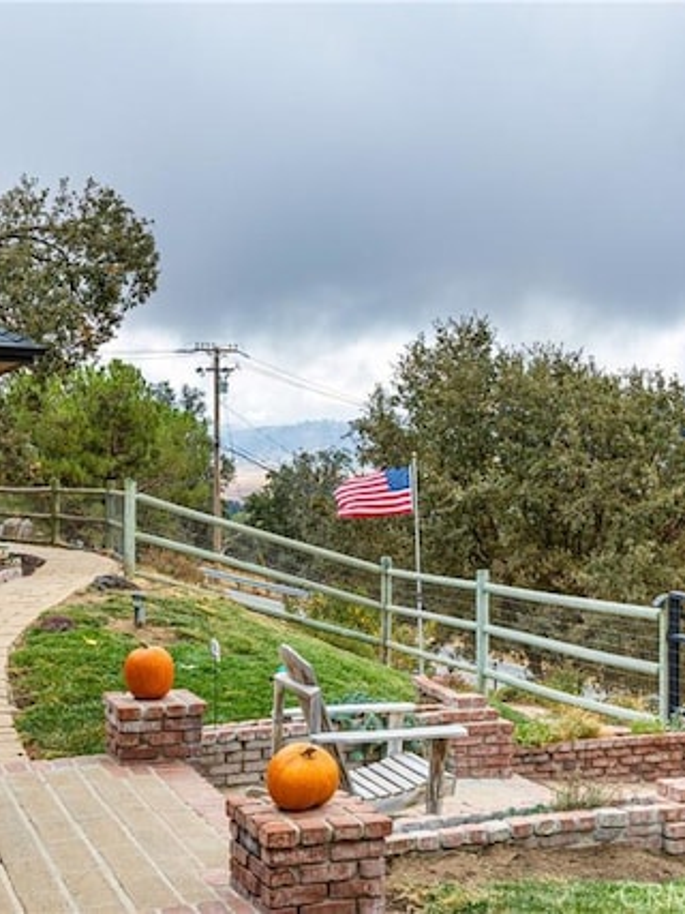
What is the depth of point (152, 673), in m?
6.027
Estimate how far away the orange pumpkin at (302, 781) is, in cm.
389.0
